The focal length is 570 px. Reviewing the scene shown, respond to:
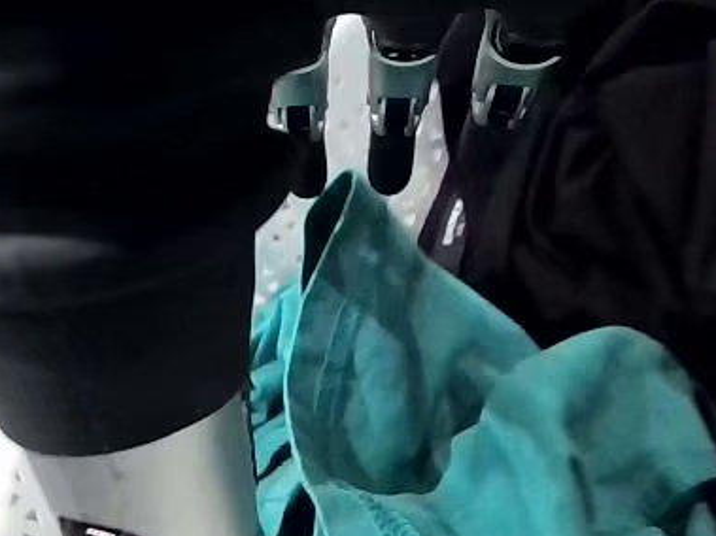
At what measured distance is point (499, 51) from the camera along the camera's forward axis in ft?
0.465

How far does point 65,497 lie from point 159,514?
0.011 metres

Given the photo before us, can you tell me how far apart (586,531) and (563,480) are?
0.040ft

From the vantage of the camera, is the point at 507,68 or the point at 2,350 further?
the point at 507,68

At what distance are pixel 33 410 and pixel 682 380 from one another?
0.155 m

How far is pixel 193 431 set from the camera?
0.064m

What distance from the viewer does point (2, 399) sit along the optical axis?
0.190 ft

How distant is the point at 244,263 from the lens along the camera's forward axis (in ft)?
0.198

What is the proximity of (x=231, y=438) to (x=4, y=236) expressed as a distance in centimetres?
3.5

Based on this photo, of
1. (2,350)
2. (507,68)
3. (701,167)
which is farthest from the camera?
(701,167)

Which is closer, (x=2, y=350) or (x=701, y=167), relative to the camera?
(x=2, y=350)

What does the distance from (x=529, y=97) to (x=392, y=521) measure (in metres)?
0.118

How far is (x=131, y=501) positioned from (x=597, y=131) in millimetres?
191

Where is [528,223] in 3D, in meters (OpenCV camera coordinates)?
(0.062, -0.016, 0.214)

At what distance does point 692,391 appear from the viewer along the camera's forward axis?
152 millimetres

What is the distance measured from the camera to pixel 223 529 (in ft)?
0.230

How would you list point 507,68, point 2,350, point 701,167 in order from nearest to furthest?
point 2,350 → point 507,68 → point 701,167

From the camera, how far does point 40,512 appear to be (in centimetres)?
22.6

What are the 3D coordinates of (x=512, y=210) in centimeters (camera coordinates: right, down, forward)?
(5.8, -2.1, 22.0)

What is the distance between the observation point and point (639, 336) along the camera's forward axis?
0.158 meters

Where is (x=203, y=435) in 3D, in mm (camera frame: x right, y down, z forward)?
(-18, 20, 65)

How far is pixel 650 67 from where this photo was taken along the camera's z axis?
203mm
